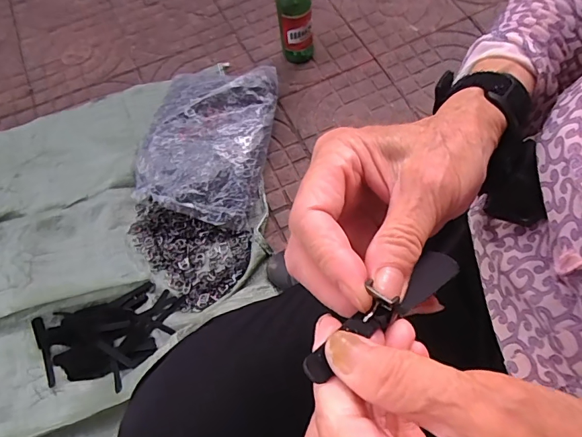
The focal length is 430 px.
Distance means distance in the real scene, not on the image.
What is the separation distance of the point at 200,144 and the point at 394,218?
0.649m

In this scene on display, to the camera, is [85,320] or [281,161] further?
[281,161]

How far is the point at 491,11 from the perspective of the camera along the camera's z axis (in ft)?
3.188

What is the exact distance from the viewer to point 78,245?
2.553 feet

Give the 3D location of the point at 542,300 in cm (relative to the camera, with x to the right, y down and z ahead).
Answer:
(14.1, 4.6, 24.0)

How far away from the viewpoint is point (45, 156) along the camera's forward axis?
2.811 feet

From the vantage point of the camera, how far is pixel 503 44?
28.6 cm

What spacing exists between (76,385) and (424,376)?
66.8 centimetres

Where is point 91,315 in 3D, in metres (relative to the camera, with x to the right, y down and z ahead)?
(-0.332, 0.161, 0.706)

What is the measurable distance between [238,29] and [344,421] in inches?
40.71

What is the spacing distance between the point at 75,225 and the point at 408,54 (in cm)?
78.0

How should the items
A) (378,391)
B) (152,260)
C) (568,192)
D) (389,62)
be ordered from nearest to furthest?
(378,391) → (568,192) → (152,260) → (389,62)

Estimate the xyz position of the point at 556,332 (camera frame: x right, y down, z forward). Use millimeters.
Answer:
(142, 61, 228)

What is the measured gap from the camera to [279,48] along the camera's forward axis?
994mm

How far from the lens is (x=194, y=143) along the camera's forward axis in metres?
0.791

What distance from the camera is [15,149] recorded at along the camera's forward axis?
0.872 meters

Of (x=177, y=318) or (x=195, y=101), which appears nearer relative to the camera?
(x=177, y=318)

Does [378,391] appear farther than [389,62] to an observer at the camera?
No

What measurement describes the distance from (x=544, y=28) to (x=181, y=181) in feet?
1.976

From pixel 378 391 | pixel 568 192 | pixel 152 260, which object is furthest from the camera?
pixel 152 260

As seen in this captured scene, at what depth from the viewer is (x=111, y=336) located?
696mm

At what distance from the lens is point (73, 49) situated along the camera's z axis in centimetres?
97.8

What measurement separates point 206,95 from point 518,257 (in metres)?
0.708
